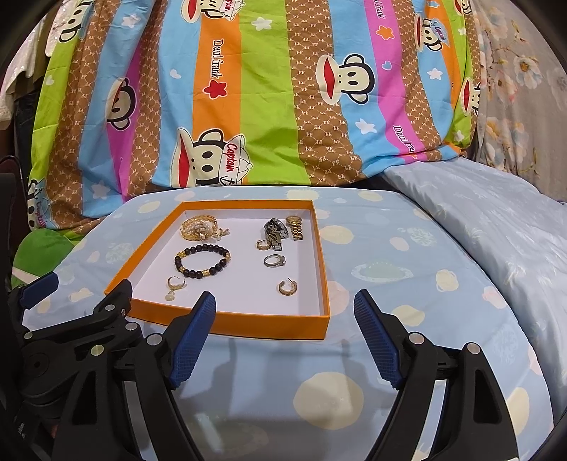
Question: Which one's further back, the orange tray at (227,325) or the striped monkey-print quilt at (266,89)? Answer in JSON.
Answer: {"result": "striped monkey-print quilt"}

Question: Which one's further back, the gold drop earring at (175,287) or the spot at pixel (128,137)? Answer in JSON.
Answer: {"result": "spot at pixel (128,137)"}

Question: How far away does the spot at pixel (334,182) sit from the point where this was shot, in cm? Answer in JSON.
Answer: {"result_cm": 52.9}

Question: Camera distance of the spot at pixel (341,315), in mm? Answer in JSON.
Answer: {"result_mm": 185}

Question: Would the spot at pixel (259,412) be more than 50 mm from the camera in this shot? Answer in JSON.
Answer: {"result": true}

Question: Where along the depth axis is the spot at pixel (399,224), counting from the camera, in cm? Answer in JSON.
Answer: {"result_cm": 32.1}

